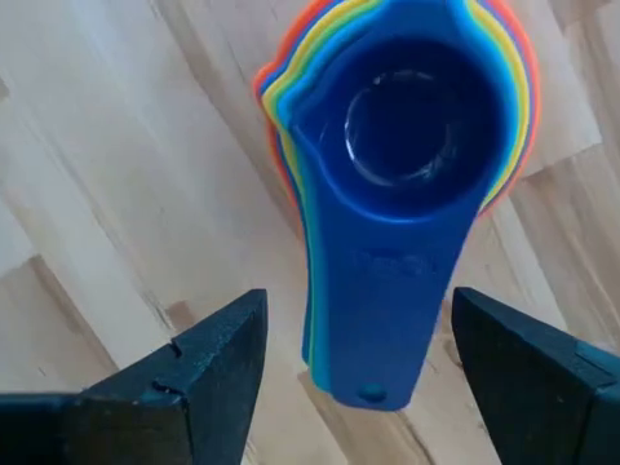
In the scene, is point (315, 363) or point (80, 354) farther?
point (80, 354)

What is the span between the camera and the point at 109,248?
0.217 m

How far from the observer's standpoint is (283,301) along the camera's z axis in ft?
0.693

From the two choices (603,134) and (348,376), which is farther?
(603,134)

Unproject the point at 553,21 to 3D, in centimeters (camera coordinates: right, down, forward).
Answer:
(9.8, -8.5, 16.4)

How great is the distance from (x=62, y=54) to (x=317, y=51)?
143mm

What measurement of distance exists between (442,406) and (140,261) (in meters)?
0.173

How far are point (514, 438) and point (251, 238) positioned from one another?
149 millimetres

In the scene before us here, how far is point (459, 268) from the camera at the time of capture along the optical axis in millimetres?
195

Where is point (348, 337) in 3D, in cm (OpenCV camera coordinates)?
(1.3, 3.6, 14.3)

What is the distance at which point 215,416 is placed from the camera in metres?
0.068

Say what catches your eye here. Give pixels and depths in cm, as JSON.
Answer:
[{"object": "nested measuring cups", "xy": [402, 144], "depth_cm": 12.6}]

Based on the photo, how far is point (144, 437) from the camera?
0.154ft

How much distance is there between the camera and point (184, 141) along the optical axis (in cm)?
19.8

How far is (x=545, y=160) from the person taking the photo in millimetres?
178

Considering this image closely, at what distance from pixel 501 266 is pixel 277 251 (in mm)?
106

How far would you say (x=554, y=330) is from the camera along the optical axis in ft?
0.254

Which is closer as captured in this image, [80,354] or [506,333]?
[506,333]
